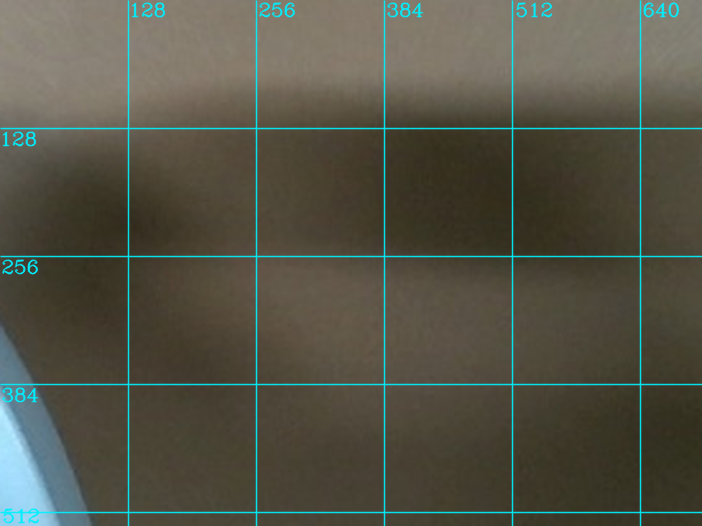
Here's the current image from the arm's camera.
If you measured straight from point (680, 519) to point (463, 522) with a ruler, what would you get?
Roughly 43 millimetres.
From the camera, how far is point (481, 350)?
Roughly 213 millimetres.
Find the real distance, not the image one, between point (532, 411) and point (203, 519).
Roughly 87 millimetres.
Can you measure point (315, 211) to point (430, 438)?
Roughly 56 millimetres.
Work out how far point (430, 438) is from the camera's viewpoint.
Roughly 220 millimetres.
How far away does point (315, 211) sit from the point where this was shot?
Roughly 220 millimetres.
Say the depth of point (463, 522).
Roughly 221 millimetres.
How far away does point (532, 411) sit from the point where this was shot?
Roughly 212 millimetres.
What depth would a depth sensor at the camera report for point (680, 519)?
Roughly 206 millimetres.
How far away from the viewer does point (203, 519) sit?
Roughly 244 millimetres.
